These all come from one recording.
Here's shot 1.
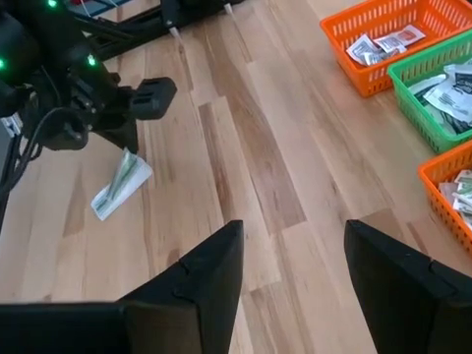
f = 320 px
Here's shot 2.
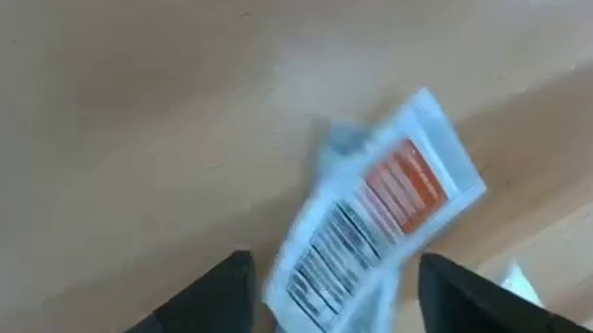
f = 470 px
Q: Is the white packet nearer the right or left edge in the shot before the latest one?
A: right
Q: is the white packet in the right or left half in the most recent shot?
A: right
